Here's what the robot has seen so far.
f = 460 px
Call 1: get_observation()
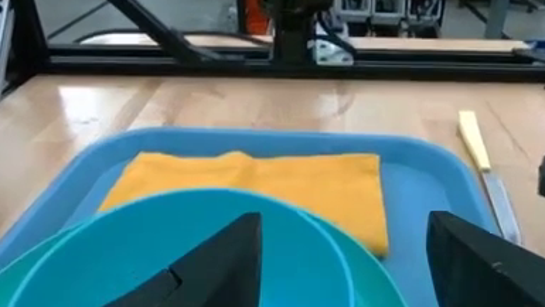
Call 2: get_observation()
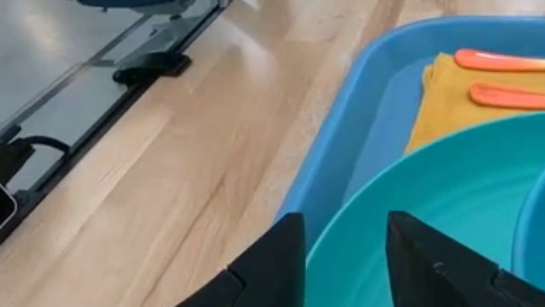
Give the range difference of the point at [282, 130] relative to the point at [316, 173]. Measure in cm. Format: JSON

{"estimate_cm": 6.8}

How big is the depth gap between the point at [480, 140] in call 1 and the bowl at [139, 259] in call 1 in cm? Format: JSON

{"estimate_cm": 19.6}

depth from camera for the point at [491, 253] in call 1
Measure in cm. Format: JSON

{"estimate_cm": 7.9}

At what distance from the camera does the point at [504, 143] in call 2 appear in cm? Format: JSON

{"estimate_cm": 20.9}

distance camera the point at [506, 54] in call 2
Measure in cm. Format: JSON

{"estimate_cm": 30.3}

